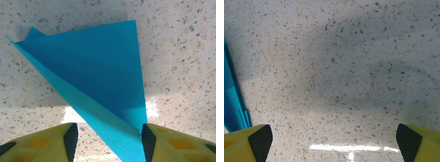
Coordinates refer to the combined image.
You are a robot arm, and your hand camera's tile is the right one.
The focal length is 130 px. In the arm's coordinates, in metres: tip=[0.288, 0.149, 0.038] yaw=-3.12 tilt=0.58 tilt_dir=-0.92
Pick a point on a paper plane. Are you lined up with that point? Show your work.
Paper plane: at (230, 101)
Where the gripper would land: (346, 119)
Error right in the picture ≈ -0.152 m
Error up in the picture ≈ 0.010 m
Picture right, in the arm's axes = (cos(yaw), sin(yaw)) = (cos(-3.12), sin(-3.12)) = (-1.000, -0.022)
Picture up, in the arm's axes = (-sin(yaw), cos(yaw)) = (0.022, -1.000)
Move = error right × picture right + error up × picture up = -0.152 × (-1.000, -0.022) + 0.010 × (0.022, -1.000) = (0.152, -0.007) m
New position = tip + move = (0.288, 0.149) + (0.152, -0.007) = (0.440, 0.142) m
Length of the move = √(0.152² + (-0.007)²) = 0.152 m
Lined up (within 0.02 m)? 0.152 ≥ 0.02, so no
